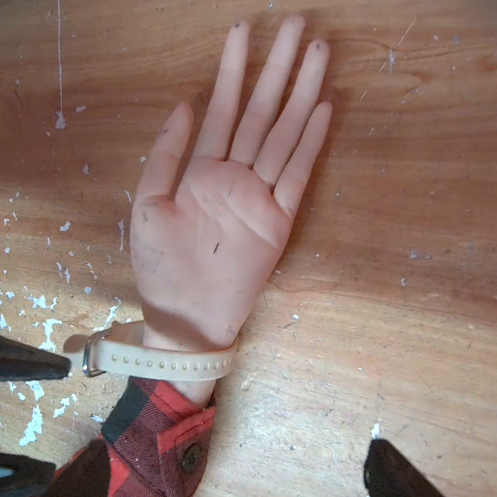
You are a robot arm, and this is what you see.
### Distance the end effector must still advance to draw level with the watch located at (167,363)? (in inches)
~2.6 inches

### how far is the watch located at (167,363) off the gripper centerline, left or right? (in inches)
Left: 1.5 inches

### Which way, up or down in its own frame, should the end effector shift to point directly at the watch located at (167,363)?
Down

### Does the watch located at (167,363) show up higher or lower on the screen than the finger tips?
Higher

